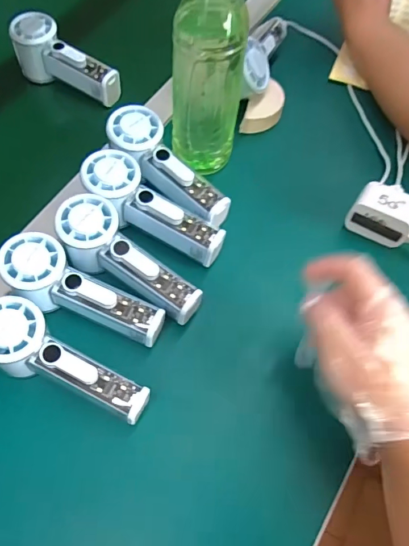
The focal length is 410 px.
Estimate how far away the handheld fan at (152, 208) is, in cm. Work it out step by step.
Edges: (85, 158), (214, 262)
Real size ≈ 16.5 cm
Size in the image = √((214 − 85)² + (262 − 158)²) = 166 px
Depth = focal length × real size / size in the image = 410 × 16.5 / 166 = 40.8 cm
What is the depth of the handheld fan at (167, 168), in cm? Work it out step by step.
Edges: (115, 110), (224, 222)
Real size ≈ 16.5 cm
Size in the image = √((224 − 115)² + (222 − 110)²) = 156 px
Depth = focal length × real size / size in the image = 410 × 16.5 / 156 = 43.4 cm
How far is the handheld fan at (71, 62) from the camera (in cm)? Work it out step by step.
Edges: (10, 22), (112, 106)
Real size ≈ 16.8 cm
Size in the image = √((112 − 10)² + (106 − 22)²) = 132 px
Depth = focal length × real size / size in the image = 410 × 16.8 / 132 = 52.2 cm
